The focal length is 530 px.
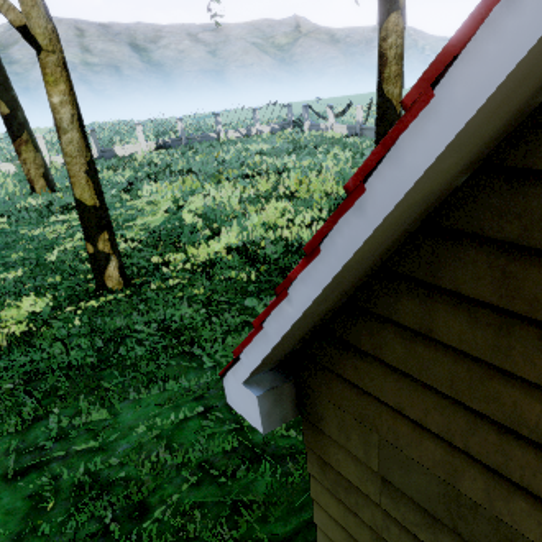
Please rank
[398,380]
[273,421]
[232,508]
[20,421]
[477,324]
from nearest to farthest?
1. [477,324]
2. [398,380]
3. [273,421]
4. [232,508]
5. [20,421]

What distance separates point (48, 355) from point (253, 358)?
987 centimetres

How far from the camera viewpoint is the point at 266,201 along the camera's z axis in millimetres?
22789

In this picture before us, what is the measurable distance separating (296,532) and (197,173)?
2502 centimetres

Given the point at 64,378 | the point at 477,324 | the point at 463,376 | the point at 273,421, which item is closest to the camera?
the point at 477,324

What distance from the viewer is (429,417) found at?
2.32 meters

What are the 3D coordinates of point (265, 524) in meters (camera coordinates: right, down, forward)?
(-0.05, 3.24, 6.51)

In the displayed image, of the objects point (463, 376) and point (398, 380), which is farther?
point (398, 380)

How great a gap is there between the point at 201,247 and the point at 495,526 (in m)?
15.3

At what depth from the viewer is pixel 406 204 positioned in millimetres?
1755

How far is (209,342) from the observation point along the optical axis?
37.5 feet

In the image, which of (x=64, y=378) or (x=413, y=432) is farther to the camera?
(x=64, y=378)

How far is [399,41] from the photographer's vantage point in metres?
14.4

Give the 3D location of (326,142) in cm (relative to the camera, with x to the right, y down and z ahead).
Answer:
(398, -859, 3634)

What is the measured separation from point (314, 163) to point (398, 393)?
29.0m

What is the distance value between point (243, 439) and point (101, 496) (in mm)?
2108

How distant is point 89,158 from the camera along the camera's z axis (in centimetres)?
1454

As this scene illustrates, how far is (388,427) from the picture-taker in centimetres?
264

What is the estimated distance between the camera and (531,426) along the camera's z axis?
5.93 ft

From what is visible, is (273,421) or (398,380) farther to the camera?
(273,421)

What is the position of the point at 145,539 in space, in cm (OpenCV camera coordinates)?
(-153, 337, 660)

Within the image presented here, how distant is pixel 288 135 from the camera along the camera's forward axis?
4020 cm

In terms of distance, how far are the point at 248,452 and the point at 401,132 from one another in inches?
279
